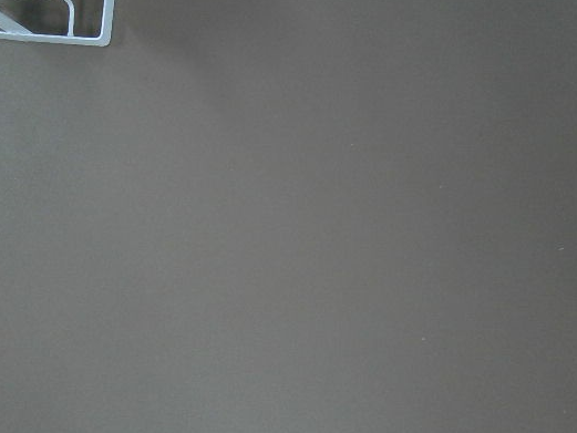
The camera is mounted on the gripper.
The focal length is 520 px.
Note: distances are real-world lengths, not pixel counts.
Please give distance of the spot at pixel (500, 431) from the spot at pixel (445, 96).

~23.8 centimetres.

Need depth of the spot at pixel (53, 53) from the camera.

~39.1 centimetres.

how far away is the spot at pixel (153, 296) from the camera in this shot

~38.3 centimetres.

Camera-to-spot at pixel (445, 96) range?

~37.0 centimetres.

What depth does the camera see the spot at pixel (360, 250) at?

~37.3 centimetres.

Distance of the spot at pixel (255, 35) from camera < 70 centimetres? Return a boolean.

True

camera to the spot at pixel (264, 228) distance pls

~37.8 centimetres.

